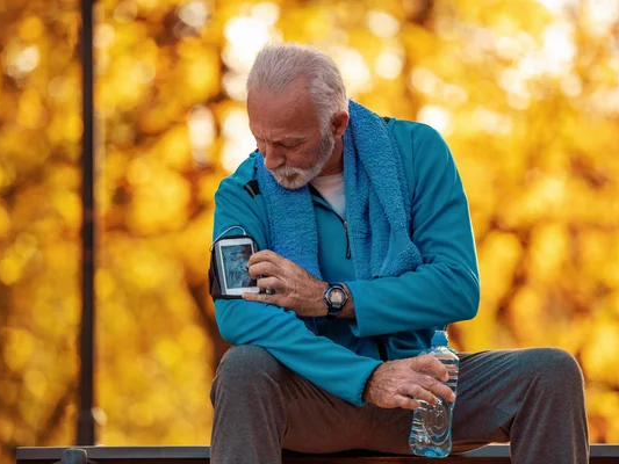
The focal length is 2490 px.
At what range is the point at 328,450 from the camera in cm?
575

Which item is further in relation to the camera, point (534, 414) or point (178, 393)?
point (178, 393)

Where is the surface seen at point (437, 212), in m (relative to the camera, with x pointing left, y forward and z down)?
(-0.31, 6.02, -0.05)

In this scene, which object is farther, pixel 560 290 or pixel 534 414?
pixel 560 290

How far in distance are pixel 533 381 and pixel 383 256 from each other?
0.77 metres

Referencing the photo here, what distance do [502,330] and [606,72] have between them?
169 centimetres

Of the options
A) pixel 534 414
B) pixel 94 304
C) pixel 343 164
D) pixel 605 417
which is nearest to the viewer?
pixel 534 414

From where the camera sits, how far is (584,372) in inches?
577

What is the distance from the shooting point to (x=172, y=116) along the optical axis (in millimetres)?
16191

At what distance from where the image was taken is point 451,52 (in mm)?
15270

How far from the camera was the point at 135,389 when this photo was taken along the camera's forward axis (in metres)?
16.4

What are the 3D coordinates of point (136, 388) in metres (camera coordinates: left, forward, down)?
(1.14, 16.35, 1.03)

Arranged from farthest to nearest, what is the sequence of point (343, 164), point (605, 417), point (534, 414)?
point (605, 417), point (343, 164), point (534, 414)

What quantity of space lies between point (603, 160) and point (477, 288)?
9249 millimetres

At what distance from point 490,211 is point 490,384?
9.53m

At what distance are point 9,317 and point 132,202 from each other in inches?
48.5

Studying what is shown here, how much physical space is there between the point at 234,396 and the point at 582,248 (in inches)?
396

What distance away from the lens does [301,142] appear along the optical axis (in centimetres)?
591

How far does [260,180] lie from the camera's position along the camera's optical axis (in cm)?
613

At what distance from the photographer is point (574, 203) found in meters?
15.0

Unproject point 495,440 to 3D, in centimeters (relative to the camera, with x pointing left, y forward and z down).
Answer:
(-42, 564, 47)

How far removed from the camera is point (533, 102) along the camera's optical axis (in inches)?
594

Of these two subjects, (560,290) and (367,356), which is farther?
(560,290)
